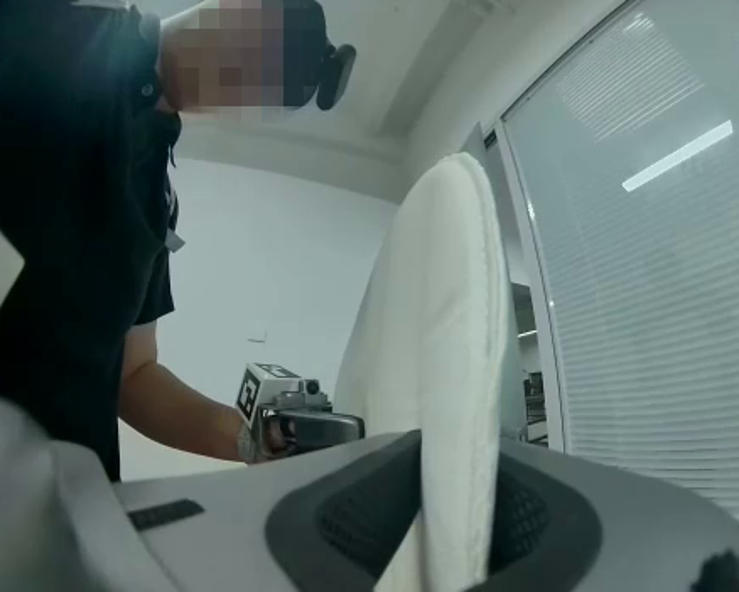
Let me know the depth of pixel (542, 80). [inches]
29 inches or so.

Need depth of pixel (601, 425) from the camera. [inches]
Roughly 17 inches.

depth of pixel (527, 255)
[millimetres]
Approximately 766 millimetres.

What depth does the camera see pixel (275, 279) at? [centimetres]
The depth is 153 centimetres.

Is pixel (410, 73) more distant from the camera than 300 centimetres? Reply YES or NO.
NO.

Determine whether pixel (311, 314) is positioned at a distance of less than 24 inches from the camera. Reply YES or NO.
NO.

